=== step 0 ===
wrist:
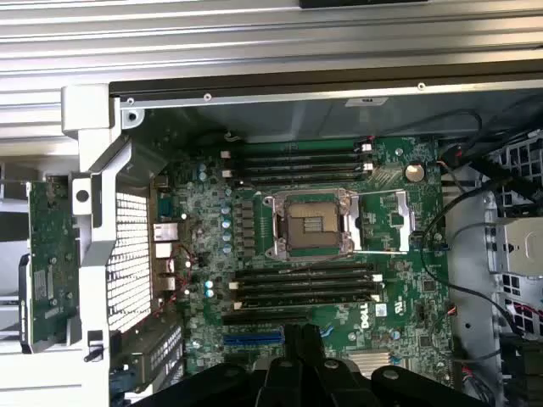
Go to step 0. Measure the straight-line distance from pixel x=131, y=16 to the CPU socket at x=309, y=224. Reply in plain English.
~323 mm
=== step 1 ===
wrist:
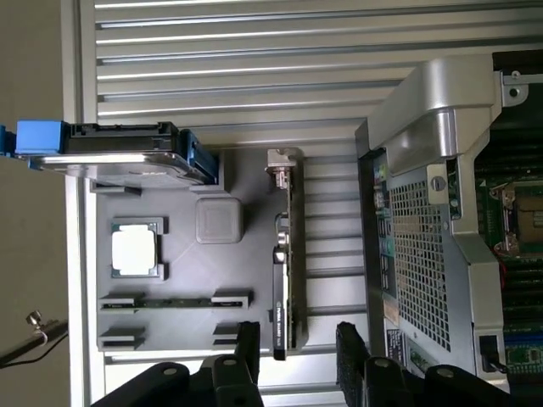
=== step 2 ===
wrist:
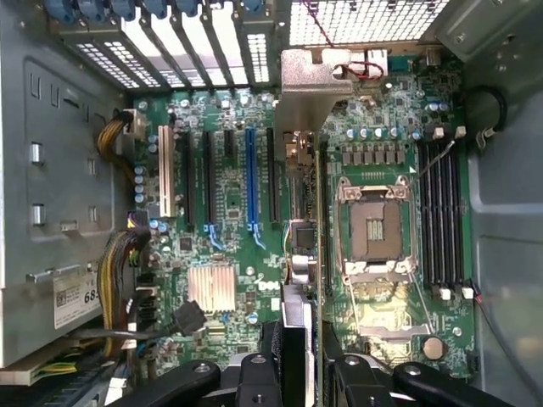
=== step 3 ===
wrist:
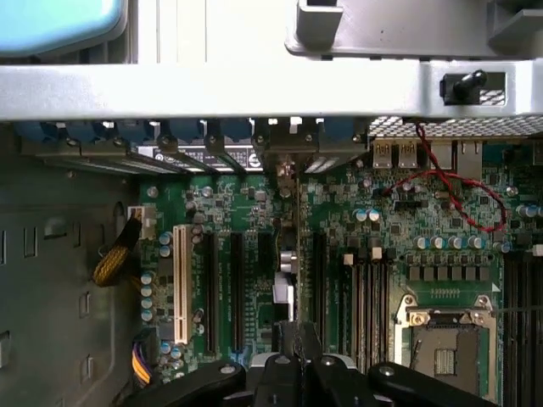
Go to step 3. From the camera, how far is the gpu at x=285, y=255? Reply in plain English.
About 193 mm.
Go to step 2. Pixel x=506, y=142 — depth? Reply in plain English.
Somewhere near 266 mm.
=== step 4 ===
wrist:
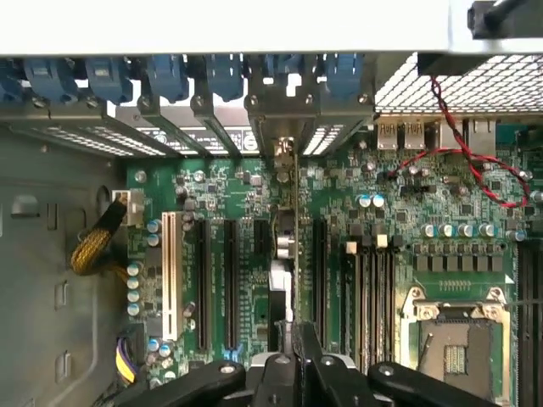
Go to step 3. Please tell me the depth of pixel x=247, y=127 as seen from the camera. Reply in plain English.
I'd estimate 132 mm.
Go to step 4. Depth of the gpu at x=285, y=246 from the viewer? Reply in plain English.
Close to 173 mm.
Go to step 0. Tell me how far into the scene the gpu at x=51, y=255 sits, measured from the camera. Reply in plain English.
I'd say 319 mm.
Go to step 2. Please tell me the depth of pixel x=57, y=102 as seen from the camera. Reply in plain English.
That's 229 mm.
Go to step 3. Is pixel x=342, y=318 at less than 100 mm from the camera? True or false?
False.
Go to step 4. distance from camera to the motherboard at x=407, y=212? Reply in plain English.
Roughly 234 mm.
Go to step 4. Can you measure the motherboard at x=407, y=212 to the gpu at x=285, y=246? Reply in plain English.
Close to 109 mm.
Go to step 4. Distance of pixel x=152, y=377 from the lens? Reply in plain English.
237 mm or so.
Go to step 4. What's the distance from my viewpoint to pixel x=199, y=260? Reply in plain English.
Pixel x=199, y=260 sits about 233 mm away.
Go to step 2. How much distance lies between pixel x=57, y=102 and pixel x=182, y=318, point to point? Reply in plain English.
roughly 183 mm
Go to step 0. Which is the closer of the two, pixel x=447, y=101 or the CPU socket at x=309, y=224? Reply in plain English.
Pixel x=447, y=101 sits closer.
